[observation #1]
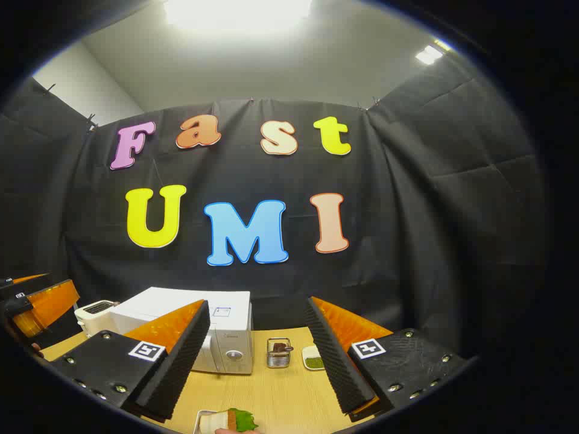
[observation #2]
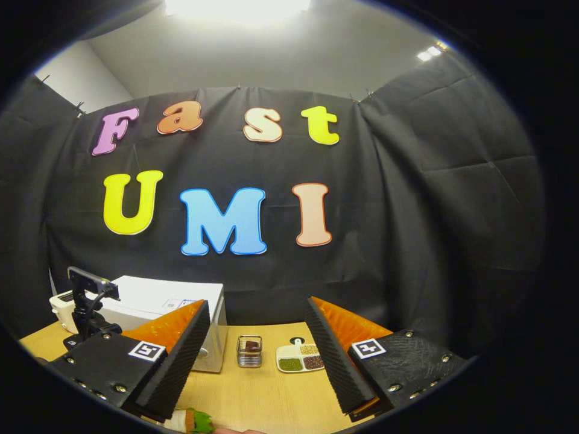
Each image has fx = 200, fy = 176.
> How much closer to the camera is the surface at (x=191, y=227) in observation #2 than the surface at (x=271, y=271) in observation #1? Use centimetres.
10.2 centimeters
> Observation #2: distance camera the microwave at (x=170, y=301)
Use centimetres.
About 37.8 centimeters
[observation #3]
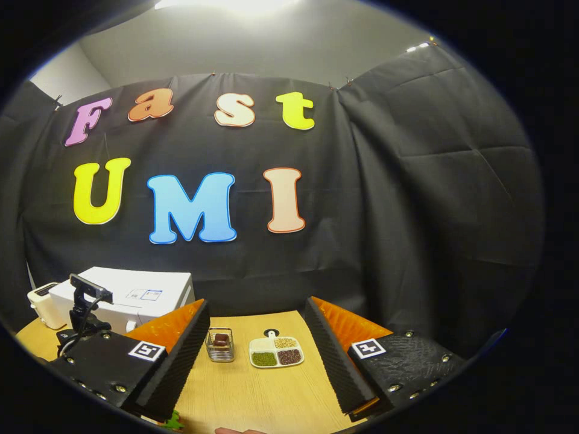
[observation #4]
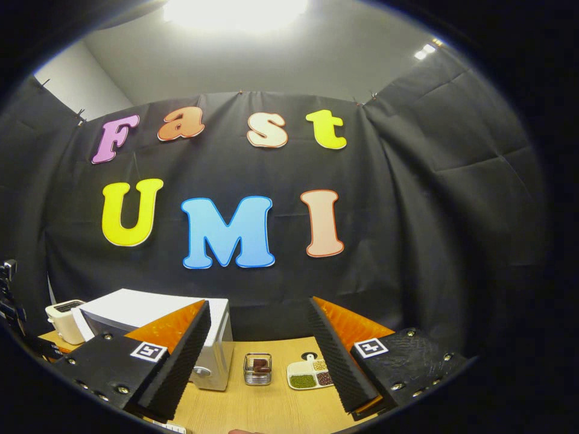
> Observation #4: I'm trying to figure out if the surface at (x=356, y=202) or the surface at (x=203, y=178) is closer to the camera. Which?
The surface at (x=203, y=178)
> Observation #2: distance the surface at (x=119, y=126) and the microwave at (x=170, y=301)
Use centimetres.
About 89.6 centimeters
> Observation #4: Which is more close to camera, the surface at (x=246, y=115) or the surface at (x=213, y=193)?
The surface at (x=213, y=193)
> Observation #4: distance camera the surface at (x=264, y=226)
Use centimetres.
About 67.9 centimeters
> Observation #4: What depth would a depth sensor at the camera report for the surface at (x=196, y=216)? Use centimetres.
About 61.6 centimeters
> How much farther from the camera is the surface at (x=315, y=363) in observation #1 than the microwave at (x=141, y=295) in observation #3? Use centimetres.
11.1 centimeters
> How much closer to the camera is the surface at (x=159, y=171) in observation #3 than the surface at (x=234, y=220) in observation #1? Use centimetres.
17.1 centimeters
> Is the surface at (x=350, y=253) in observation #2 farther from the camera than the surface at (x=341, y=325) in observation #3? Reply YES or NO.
YES
